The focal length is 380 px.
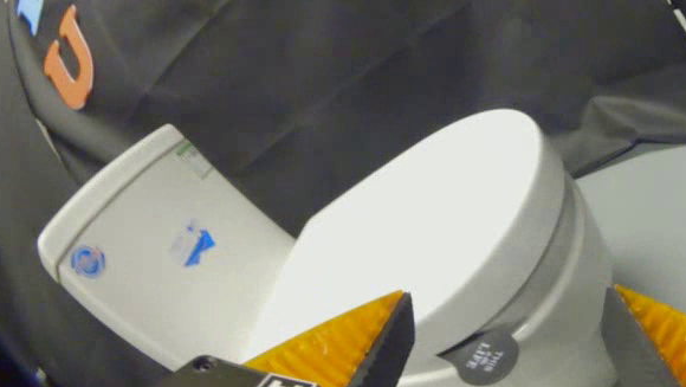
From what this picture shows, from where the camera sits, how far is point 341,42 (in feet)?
2.97

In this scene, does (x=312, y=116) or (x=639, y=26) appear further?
(x=312, y=116)

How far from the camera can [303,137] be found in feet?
3.59

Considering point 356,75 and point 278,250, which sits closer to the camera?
point 278,250

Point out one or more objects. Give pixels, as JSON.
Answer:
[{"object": "toilet bowl", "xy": [562, 331]}, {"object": "cistern", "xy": [154, 249]}, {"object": "dark round tag", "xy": [484, 356]}, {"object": "toilet lid", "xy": [444, 225]}]

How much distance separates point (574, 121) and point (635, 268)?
0.57 m

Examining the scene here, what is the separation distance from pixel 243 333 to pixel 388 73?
2.522 feet

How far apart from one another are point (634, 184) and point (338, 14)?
87.1cm

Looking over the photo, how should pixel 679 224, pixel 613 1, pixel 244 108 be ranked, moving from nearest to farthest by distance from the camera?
pixel 679 224
pixel 613 1
pixel 244 108

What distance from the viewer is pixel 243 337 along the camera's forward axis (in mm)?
495

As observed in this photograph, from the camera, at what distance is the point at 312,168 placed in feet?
3.79

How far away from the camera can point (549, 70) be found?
32.26 inches

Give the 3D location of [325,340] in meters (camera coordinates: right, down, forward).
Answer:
(-0.011, 0.059, 0.128)

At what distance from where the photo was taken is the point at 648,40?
631 mm

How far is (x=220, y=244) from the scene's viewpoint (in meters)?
0.58

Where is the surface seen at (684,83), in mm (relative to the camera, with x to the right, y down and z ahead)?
(823, -311, 622)

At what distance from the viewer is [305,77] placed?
97.9cm

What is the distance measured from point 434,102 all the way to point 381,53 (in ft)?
0.68
